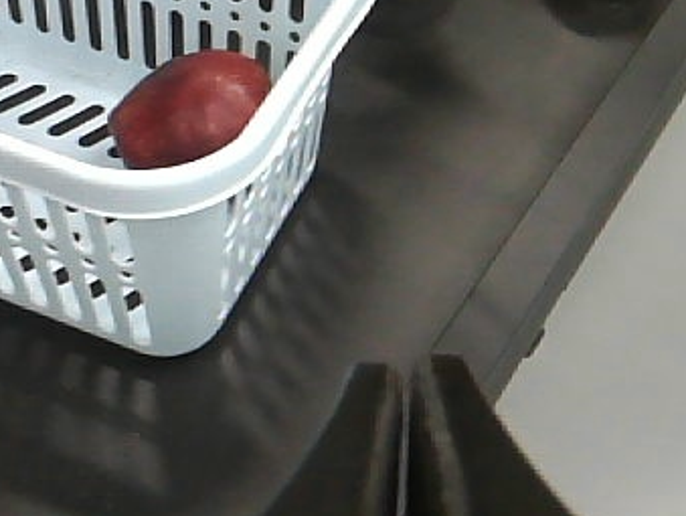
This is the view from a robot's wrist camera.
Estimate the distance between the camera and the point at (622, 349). 137.5 centimetres
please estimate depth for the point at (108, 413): 44.8 centimetres
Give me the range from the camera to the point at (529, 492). 8.8 centimetres
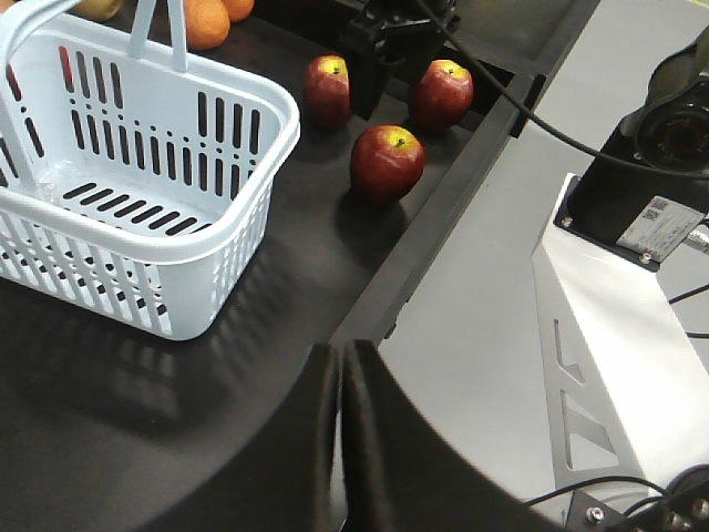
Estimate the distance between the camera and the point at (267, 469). 7.1 centimetres
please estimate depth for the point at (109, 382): 41.6 centimetres
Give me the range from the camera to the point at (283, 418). 8.5 centimetres
